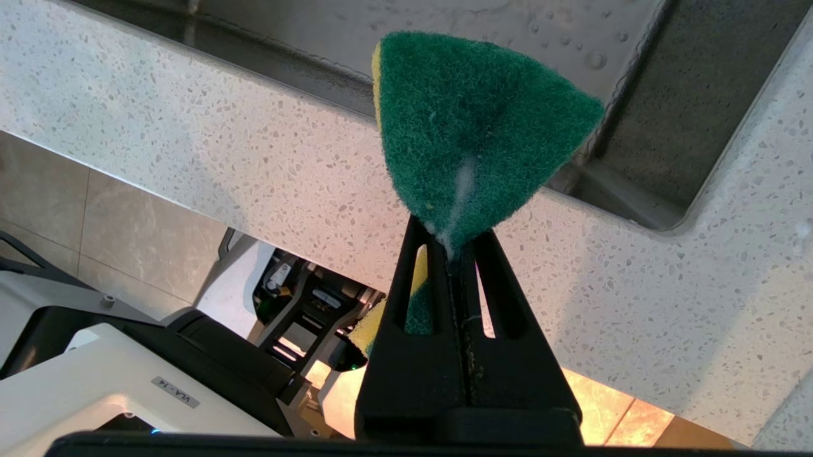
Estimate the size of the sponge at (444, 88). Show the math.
Actual span ≈ 5.0 cm
Edges: (396, 32), (535, 192)
Span in the image = √((535 - 396)² + (192 - 32)²) = 212 px
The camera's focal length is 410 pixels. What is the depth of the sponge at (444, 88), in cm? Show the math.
Depth = focal length · actual span / span in the image = 410 · 5.0 / 212 = 9.7 cm
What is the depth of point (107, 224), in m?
1.377
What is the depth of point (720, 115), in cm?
24.2
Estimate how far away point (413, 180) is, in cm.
9.9
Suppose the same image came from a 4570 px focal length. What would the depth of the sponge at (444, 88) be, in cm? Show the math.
Depth = focal length · actual span / span in the image = 4570 · 5.0 / 212 = 107.8 cm
